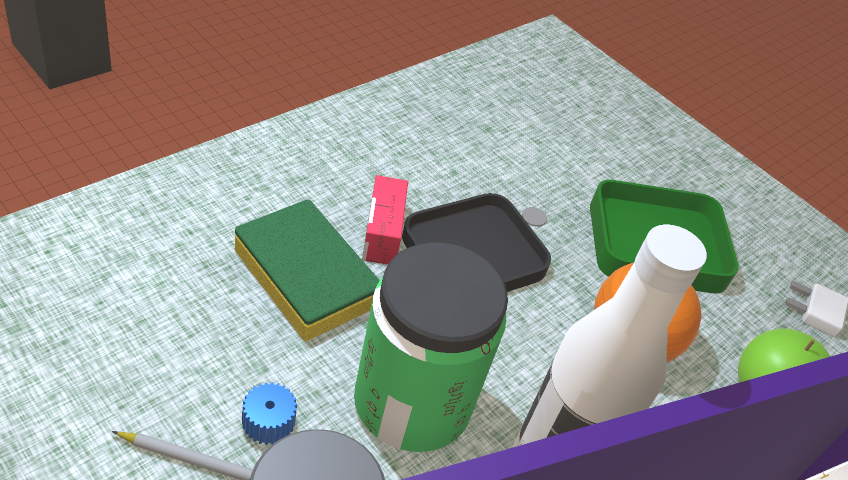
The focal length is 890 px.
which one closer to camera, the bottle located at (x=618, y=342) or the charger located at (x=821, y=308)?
bottle
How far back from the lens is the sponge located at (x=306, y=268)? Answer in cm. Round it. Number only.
65
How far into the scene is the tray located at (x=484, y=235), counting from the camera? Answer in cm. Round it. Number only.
74
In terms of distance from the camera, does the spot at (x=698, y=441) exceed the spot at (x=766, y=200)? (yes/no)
No.
